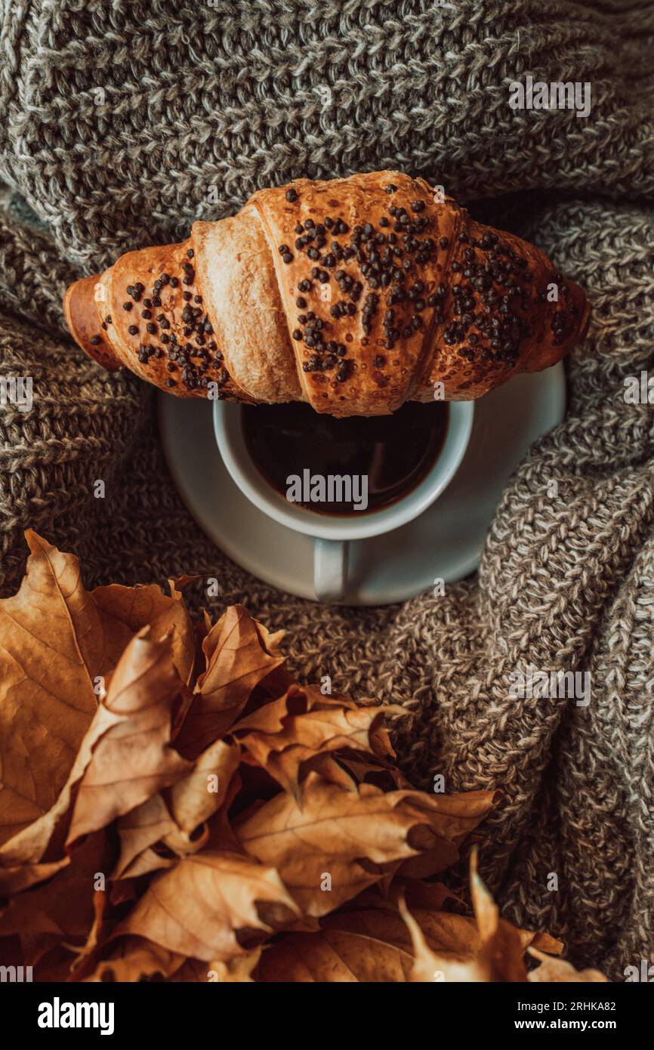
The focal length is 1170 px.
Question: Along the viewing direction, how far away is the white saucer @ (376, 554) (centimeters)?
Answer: 43.8

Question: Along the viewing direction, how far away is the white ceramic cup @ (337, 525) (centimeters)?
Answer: 41.1

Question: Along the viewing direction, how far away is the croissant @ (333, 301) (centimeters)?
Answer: 35.6

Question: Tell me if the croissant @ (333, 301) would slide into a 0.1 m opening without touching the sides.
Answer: yes

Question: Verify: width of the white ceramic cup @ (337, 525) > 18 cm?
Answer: no

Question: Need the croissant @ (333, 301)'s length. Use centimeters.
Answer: 16.1

